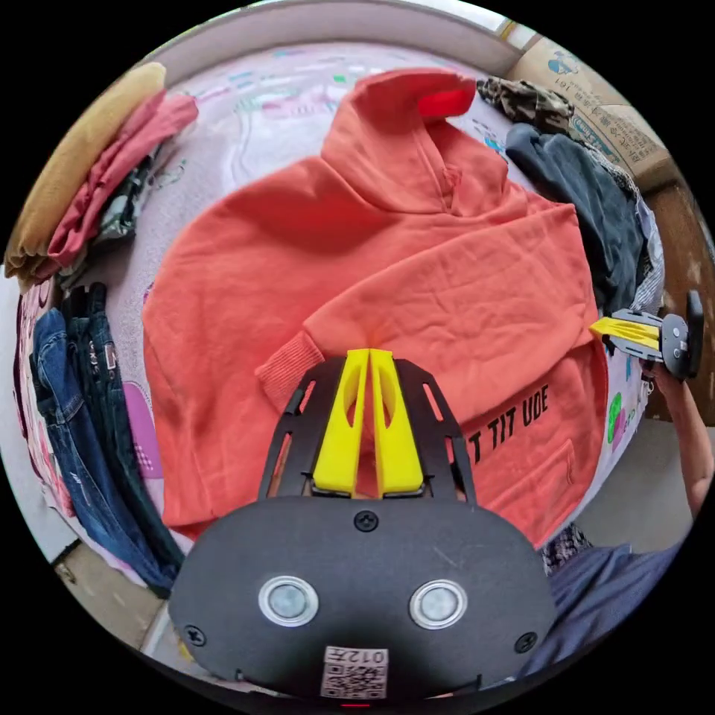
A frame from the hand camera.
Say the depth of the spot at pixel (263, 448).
About 6.4 in.

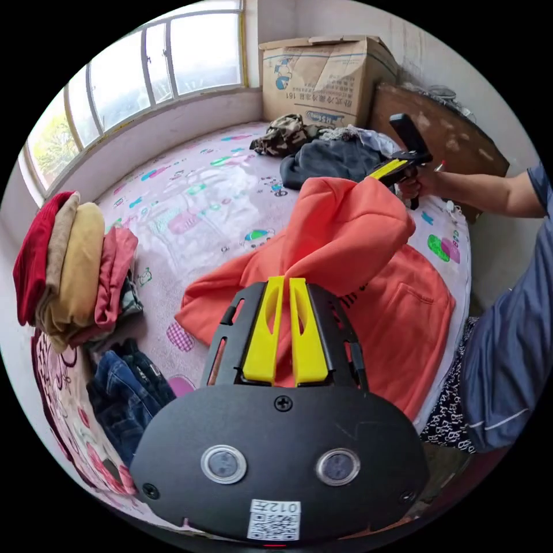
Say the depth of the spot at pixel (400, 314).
About 14.0 in.

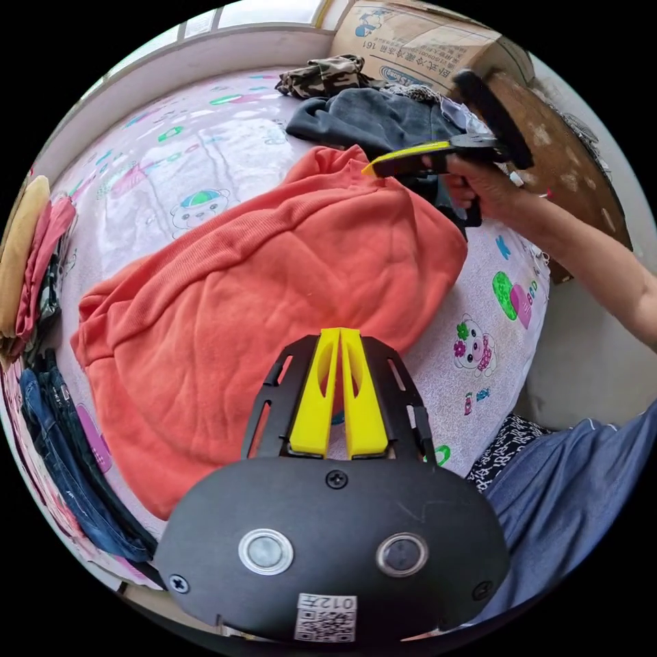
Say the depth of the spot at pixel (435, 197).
About 14.5 in.

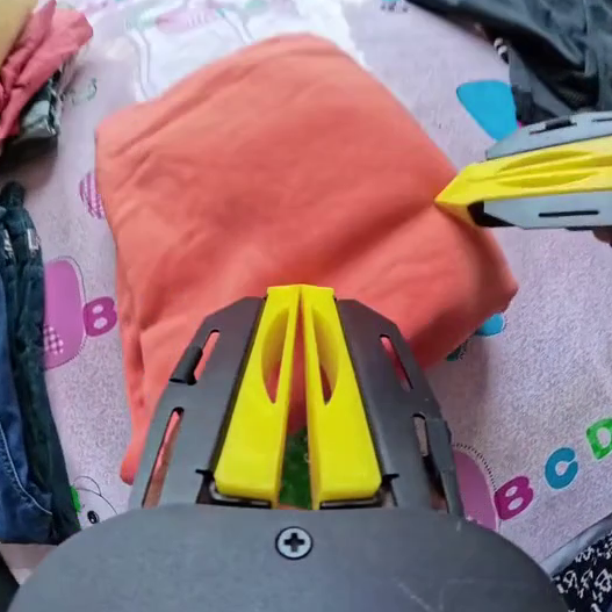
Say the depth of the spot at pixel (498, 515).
About 10.2 in.

